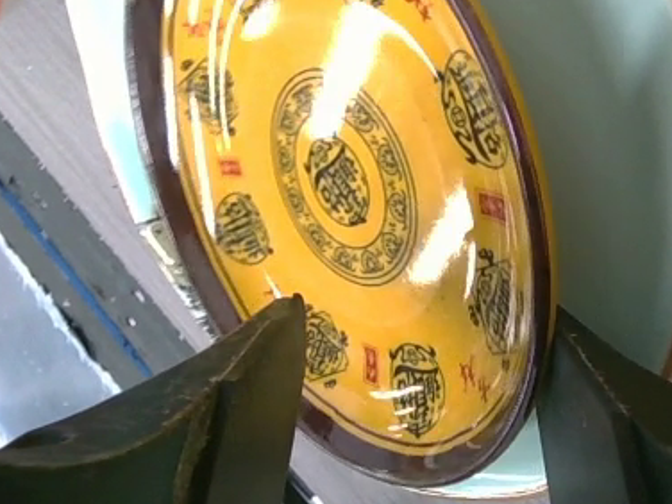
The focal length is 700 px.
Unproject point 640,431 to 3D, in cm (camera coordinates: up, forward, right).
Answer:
(-2.0, 7.5, 3.4)

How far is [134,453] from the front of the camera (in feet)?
0.23

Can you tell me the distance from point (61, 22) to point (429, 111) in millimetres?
223

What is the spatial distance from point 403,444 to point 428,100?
0.09 metres

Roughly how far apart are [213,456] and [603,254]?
7.5 cm

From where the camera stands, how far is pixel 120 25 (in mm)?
211

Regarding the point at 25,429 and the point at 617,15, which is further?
the point at 25,429

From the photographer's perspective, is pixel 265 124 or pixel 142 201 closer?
pixel 265 124

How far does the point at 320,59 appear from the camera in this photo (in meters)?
0.16

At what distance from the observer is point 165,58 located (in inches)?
7.87

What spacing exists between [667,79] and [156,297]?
29.3 centimetres

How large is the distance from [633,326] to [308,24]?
9.4 centimetres

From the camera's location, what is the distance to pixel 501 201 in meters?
0.13

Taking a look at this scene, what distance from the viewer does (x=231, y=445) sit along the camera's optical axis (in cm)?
9.8

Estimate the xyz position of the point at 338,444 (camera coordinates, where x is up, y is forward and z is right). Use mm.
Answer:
(-52, 193, 1)

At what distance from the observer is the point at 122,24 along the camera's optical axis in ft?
0.69

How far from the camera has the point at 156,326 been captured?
0.37 metres

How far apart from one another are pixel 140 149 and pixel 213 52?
2.09 inches

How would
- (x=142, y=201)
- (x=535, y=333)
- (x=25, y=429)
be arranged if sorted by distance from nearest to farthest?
1. (x=535, y=333)
2. (x=142, y=201)
3. (x=25, y=429)

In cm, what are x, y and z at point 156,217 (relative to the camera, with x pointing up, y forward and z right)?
(1.2, 24.2, -5.9)

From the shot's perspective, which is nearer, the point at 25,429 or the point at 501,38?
the point at 501,38

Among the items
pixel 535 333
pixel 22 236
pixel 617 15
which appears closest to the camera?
pixel 617 15

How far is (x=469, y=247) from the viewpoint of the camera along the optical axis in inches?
5.58
